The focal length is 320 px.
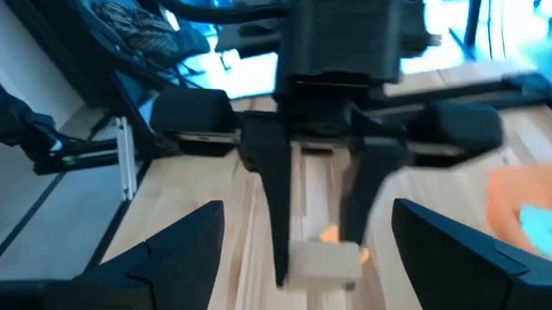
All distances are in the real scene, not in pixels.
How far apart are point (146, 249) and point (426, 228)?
69mm

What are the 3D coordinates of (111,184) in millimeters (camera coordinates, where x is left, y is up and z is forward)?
(323, -59, 638)

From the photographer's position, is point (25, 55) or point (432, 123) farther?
point (25, 55)

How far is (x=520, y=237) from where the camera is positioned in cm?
32.6

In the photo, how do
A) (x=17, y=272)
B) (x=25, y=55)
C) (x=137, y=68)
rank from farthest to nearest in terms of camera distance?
1. (x=25, y=55)
2. (x=17, y=272)
3. (x=137, y=68)

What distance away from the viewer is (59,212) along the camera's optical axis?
1.981 meters

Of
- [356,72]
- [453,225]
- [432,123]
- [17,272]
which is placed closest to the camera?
[453,225]

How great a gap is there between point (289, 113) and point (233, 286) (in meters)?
0.318

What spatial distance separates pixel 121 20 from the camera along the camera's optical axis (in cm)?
161.3

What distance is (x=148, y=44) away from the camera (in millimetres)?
1689

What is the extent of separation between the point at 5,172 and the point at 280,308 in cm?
297.3

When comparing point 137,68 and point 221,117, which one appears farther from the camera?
point 137,68

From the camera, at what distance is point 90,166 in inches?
27.71

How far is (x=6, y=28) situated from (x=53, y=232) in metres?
1.808

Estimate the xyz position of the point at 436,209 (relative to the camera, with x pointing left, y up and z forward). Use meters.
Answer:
(-0.218, -0.075, 0.434)

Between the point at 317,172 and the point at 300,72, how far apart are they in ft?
1.306

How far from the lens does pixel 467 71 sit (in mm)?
652

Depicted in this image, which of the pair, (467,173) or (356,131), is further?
(467,173)

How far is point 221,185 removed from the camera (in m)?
0.567

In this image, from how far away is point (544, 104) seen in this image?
53.6 cm

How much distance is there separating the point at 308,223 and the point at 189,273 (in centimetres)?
40.1

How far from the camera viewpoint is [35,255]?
174.2cm

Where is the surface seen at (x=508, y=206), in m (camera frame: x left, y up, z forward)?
(-0.299, -0.067, 0.407)
